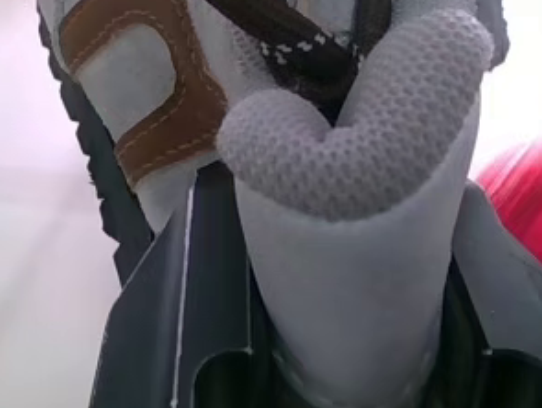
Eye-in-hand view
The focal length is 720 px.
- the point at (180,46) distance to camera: 0.09 meters
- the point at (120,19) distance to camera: 0.10 meters
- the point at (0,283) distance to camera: 0.21 meters
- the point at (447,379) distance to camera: 0.07 meters
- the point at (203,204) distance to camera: 0.08 meters
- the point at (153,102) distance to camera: 0.10 meters
